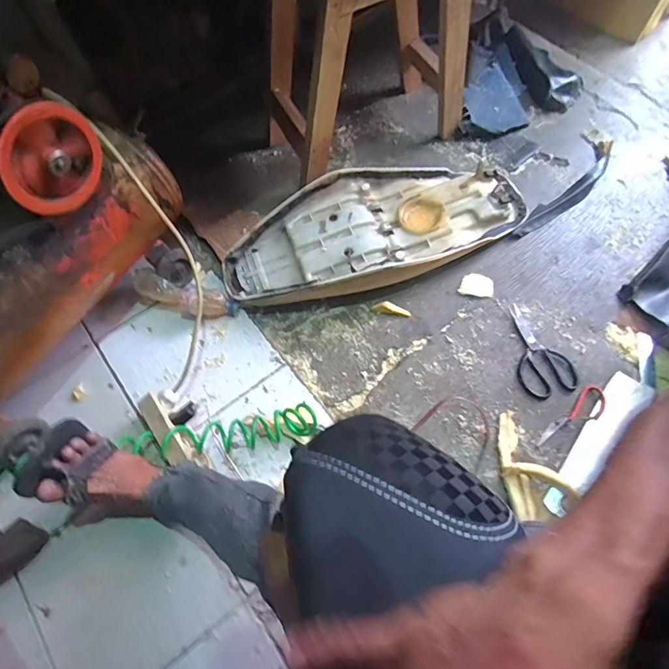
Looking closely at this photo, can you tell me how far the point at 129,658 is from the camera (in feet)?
2.224

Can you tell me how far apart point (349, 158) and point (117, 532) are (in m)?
0.964

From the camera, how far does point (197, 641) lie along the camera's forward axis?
0.683m

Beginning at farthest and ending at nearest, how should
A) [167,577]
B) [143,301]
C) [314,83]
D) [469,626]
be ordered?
[143,301] > [314,83] > [167,577] > [469,626]

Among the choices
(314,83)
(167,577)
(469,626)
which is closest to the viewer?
(469,626)

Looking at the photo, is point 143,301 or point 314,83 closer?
point 314,83

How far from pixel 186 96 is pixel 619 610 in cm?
135.7

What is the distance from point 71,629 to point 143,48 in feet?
4.218

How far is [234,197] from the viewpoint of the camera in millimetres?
1085

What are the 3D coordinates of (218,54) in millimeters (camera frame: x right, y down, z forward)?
(-302, -726, 1108)

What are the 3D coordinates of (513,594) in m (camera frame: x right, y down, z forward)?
(0.091, 0.133, 0.218)

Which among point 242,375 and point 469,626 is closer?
point 469,626

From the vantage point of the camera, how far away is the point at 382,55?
1.197 meters

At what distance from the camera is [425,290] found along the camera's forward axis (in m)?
0.927

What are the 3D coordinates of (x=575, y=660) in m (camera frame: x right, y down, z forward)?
(0.109, 0.147, 0.193)

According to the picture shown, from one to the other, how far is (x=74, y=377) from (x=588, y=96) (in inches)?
55.90

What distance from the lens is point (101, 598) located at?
714 mm

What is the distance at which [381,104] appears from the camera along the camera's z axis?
3.783 ft

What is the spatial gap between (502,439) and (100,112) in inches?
39.16

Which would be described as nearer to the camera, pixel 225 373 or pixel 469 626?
pixel 469 626

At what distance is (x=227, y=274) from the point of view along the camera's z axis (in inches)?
36.63

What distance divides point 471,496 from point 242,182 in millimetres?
1004

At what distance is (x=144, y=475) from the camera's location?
0.706 metres
